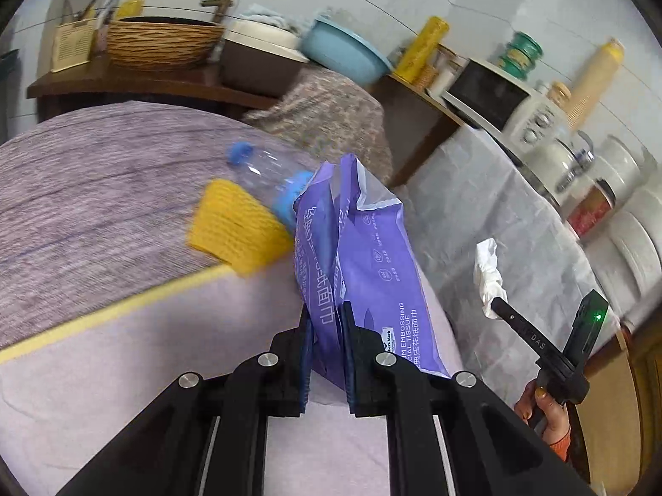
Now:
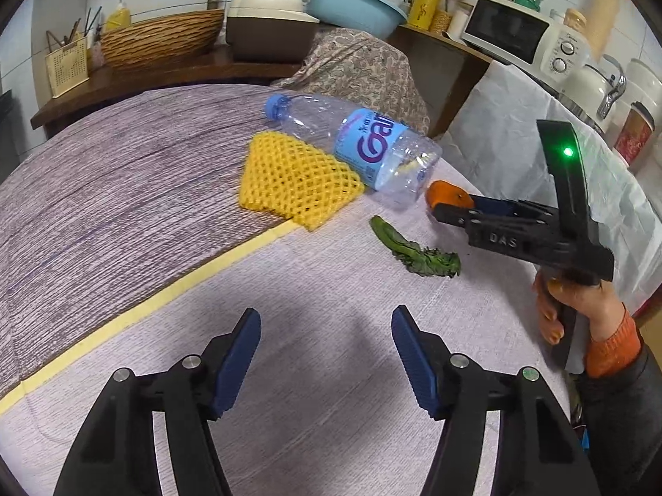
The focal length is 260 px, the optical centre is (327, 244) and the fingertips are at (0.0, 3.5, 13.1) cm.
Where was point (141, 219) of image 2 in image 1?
[107, 238]
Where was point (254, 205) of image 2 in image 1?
[200, 246]
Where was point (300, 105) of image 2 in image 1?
[256, 159]
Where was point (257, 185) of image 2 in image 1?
[205, 228]
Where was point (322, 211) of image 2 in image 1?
[255, 263]
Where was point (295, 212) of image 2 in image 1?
[232, 259]
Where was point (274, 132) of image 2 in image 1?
[227, 183]
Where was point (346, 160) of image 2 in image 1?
[283, 220]
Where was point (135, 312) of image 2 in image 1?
[95, 317]
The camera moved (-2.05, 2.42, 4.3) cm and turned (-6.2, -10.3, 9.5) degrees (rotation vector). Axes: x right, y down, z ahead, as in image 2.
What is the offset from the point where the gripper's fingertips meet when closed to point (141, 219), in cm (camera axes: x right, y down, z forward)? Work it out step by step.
Match in image 1: (107, 238)
Lens distortion: too large to triangulate
Estimated depth: about 16.8 cm
Right of the camera: about -14.9 cm
Down from the camera: about -1.9 cm
From the fingertips = (right, down, depth) - fingertips = (-14.9, -1.9, 16.8) - (0.0, 3.5, 13.1) = (-14.9, -5.4, 3.7) cm
Would the fingertips close on that exact spot? no
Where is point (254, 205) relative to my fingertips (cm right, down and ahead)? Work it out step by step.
Match in image 1: (200, 246)
Lens distortion: too large to triangulate
Estimated depth: about 19.3 cm
Right of the camera: about -5.7 cm
Down from the camera: about -2.9 cm
From the fingertips = (right, down, depth) - fingertips = (-5.7, -2.9, 19.3) - (0.0, 3.5, 13.1) = (-5.7, -6.4, 6.2) cm
Would the fingertips close on that exact spot? no
